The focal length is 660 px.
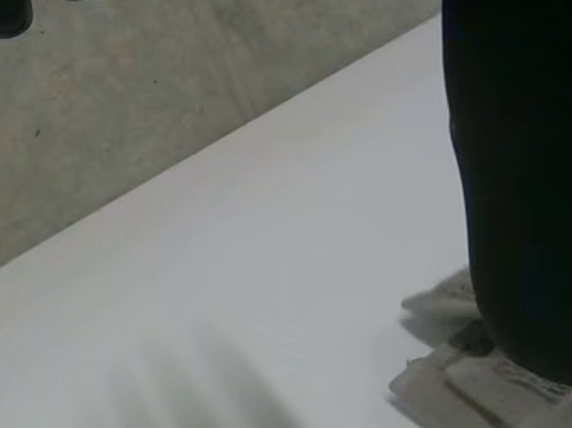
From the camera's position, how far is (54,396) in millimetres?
392

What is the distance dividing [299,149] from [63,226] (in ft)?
0.89

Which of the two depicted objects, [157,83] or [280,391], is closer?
[280,391]

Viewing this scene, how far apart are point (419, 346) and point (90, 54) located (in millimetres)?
483

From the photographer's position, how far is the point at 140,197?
0.67 m

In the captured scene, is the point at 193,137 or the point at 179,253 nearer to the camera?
the point at 179,253

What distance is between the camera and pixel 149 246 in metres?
0.54

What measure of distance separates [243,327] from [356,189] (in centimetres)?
14.7

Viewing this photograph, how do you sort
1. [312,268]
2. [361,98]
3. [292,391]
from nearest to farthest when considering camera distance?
[292,391], [312,268], [361,98]

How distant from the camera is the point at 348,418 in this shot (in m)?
0.28

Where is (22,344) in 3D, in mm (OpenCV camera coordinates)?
(-196, 98, 473)

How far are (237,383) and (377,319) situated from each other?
0.252 feet

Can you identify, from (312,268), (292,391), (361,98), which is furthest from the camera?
(361,98)

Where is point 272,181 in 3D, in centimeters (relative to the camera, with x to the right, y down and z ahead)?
(-1.2, -2.7, 55.2)

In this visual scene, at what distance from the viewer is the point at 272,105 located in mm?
742

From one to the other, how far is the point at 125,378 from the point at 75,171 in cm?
34.9

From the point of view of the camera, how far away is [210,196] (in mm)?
585

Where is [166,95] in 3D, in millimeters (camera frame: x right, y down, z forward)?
(-126, -125, 691)

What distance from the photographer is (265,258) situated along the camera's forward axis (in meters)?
0.44

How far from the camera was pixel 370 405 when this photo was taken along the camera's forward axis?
0.920ft

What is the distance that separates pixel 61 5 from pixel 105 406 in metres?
0.43

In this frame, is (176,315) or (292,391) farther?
(176,315)

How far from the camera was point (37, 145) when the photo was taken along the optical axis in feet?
2.13
